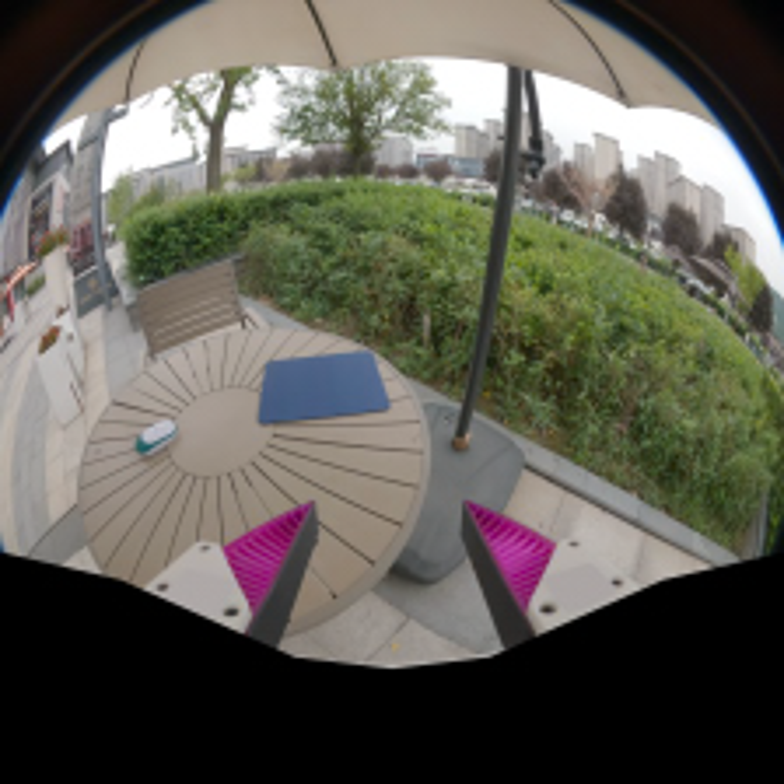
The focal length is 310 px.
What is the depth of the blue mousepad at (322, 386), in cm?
64.3
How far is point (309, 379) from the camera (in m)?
0.628
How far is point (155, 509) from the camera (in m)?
0.352
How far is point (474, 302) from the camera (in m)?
1.575
